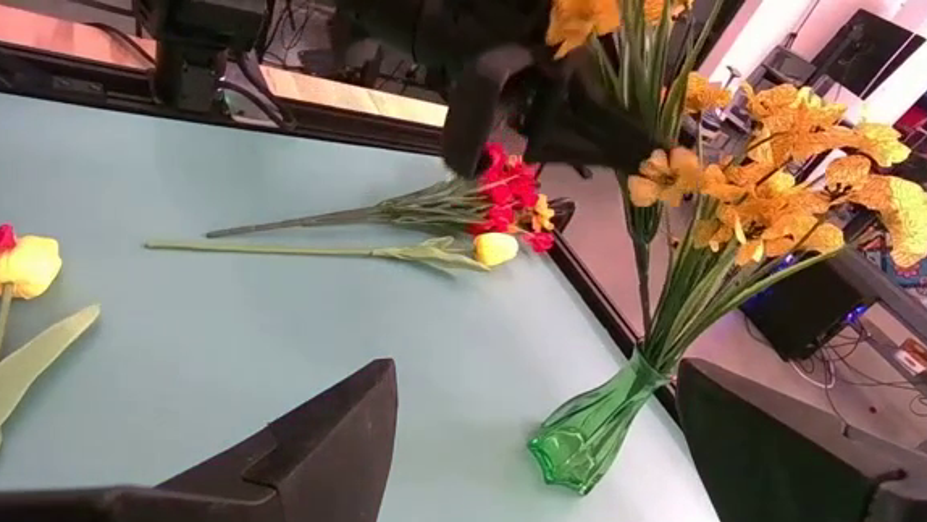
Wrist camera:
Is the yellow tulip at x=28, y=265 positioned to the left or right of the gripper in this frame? That's left.
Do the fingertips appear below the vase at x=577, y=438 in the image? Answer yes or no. No.
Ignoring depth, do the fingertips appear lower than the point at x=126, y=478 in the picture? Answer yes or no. No.
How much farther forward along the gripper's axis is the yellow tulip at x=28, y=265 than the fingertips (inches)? 7.5 inches more.
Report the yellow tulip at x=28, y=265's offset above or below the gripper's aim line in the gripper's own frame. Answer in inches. Go 1.5 inches down.
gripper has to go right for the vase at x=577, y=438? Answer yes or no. yes
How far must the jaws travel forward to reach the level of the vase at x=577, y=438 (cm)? 21.0 centimetres.
